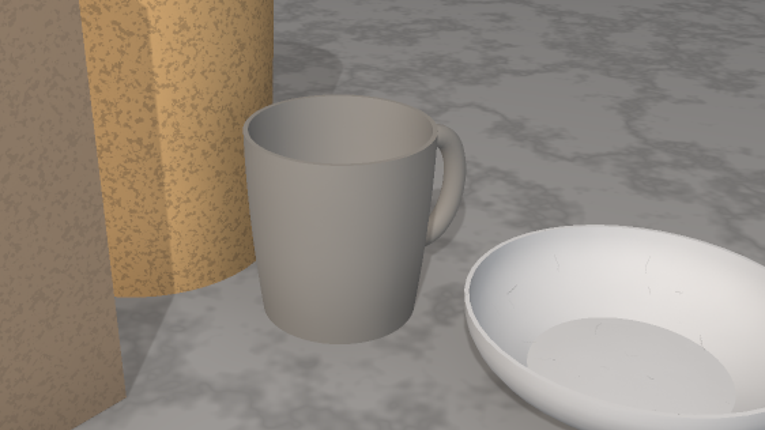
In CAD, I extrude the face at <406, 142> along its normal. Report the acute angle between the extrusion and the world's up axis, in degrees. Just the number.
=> 88
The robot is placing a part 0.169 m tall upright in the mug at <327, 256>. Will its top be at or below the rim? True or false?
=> false
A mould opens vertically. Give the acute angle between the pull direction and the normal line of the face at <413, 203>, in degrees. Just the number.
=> 87
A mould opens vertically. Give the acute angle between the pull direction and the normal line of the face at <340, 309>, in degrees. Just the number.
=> 84
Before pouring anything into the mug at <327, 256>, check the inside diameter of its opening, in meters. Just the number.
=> 0.073
